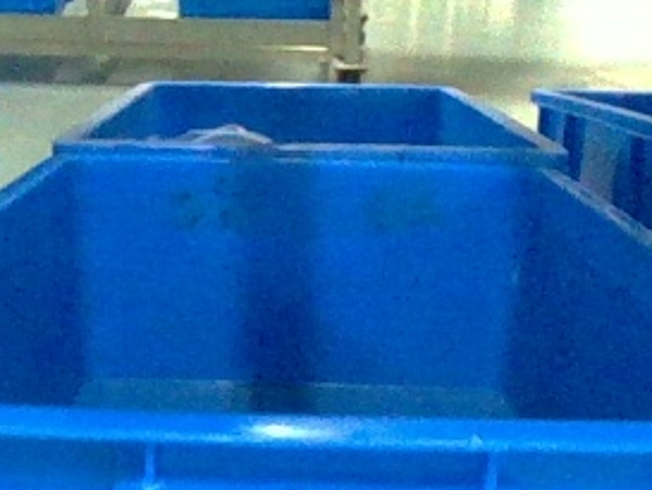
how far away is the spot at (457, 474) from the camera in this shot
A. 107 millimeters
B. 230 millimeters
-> B.
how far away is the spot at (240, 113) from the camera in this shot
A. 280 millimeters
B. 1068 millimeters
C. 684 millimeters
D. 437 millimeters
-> B.
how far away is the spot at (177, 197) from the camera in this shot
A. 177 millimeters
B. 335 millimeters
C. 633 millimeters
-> C.
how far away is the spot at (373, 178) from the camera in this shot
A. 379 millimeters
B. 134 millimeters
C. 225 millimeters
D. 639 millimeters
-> D.
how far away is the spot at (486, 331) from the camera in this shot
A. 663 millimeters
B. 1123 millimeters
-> A.
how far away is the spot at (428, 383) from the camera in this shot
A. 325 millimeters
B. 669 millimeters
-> B.
